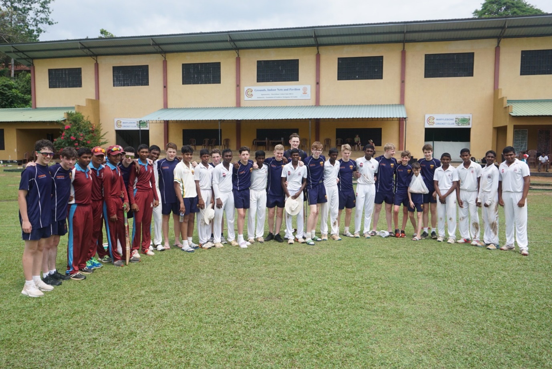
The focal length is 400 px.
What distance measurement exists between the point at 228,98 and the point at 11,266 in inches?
786

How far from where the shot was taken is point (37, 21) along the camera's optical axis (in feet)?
137

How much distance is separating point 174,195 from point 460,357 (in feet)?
17.6

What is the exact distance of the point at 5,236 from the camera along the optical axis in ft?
27.3

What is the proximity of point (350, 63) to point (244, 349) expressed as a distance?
22.0 metres

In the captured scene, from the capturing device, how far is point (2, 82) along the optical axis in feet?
108

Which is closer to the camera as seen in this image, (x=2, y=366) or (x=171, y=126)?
(x=2, y=366)

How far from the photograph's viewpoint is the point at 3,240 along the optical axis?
7.99m

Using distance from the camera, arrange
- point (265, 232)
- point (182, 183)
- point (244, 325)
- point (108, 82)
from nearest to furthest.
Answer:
point (244, 325), point (182, 183), point (265, 232), point (108, 82)

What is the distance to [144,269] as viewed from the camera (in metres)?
6.13

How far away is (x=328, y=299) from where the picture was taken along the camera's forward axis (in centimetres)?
484

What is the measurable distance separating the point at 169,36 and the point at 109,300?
2176 cm

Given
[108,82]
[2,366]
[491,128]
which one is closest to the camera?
[2,366]

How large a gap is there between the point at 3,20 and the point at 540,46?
43.0 metres

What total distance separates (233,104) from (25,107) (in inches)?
787

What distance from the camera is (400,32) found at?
21.6m

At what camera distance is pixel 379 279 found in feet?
18.4

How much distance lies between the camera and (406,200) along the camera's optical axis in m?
8.45

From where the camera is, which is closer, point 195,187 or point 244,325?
point 244,325

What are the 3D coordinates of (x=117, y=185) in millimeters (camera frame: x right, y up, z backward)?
(-2497, -22, -6242)

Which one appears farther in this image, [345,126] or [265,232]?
[345,126]

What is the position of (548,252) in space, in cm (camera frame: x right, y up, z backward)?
(487, -121, -710)

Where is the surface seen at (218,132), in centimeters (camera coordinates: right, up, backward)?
(-371, 335, -2564)
